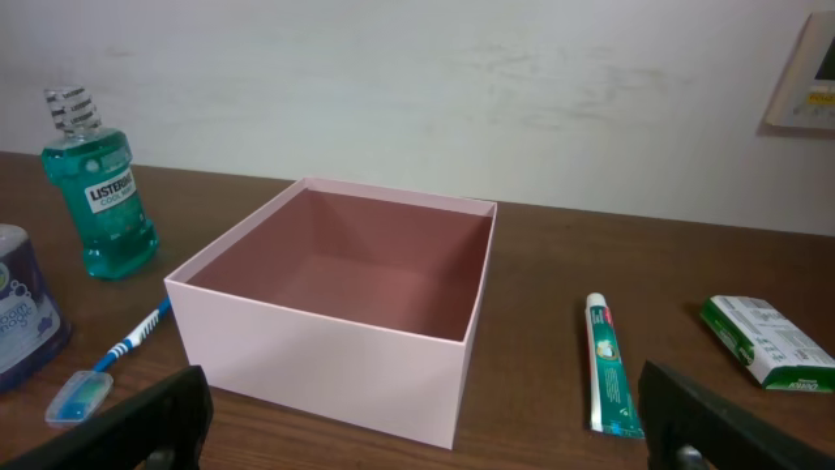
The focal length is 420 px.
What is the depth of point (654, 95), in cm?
52.4
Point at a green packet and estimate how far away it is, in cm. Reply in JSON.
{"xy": [787, 360], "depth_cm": 31.5}
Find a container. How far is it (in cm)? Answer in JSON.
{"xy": [326, 299], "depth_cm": 40.1}
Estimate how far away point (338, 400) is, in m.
0.274
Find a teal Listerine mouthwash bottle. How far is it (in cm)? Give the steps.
Location: (85, 157)
Endpoints: (65, 87), (124, 276)
Apparent size = sqrt((124 - 65)**2 + (276 - 87)**2) = 198 px
Real size ~ 17.8 cm
Depth = focal length * real size / apparent size = 420 * 17.8 / 198 = 37.8 cm
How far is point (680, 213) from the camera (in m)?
0.590
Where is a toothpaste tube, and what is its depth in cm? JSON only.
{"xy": [616, 419], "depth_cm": 28.4}
